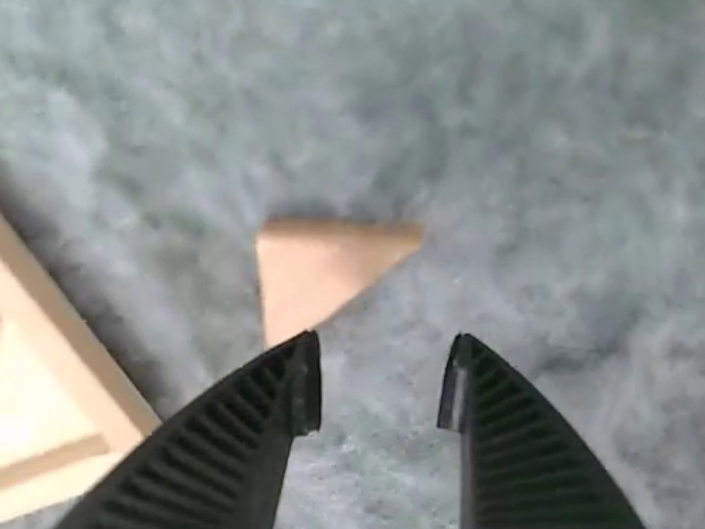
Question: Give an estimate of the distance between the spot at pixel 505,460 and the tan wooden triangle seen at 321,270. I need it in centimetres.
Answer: 6.2cm

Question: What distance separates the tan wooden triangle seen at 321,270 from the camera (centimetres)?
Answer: 14.1cm

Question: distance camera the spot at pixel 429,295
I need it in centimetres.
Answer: 14.9cm

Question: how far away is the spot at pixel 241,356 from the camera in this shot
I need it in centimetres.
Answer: 16.0cm

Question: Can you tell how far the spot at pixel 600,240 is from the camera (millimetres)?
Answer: 140mm

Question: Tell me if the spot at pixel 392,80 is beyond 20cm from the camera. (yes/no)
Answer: no

